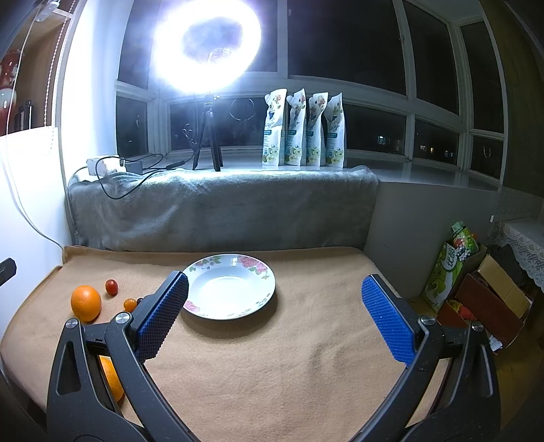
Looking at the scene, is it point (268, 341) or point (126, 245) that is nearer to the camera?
point (268, 341)

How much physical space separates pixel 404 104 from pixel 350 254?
1215 mm

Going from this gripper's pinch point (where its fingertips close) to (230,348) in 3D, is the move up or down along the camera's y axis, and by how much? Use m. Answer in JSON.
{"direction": "down", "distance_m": 0.153}

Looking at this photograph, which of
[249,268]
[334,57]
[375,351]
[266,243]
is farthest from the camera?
[334,57]

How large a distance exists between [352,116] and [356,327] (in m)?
1.183

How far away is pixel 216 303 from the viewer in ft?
1.084

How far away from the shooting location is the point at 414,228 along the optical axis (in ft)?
1.626

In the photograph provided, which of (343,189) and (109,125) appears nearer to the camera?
(343,189)

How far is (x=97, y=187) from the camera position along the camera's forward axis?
0.392 metres

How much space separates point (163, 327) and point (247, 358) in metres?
0.216

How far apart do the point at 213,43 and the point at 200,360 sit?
72.2 cm

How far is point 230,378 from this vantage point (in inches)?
7.88

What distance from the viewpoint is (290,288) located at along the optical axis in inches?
14.73

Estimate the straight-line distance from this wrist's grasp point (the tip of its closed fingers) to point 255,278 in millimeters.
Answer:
270

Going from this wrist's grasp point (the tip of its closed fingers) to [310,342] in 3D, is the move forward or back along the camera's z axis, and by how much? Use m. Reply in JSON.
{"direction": "forward", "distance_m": 0.129}

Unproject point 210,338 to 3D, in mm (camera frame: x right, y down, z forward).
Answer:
(-94, 185, 263)

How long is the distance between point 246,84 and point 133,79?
2.021 ft

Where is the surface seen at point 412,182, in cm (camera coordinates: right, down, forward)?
(36.5, -8.6, 45.9)

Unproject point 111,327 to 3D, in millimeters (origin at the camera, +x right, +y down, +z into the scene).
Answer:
(-62, 43, 53)

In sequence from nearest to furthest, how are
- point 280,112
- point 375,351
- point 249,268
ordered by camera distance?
point 375,351
point 249,268
point 280,112

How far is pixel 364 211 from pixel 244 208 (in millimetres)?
274

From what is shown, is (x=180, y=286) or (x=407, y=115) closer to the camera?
(x=180, y=286)

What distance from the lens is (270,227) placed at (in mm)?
454

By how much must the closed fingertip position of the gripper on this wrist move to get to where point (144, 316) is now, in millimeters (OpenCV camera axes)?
(-53, 5, -64)

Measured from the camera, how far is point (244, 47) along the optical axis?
0.375 meters

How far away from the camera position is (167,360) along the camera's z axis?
0.213 m

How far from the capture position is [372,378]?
187 millimetres
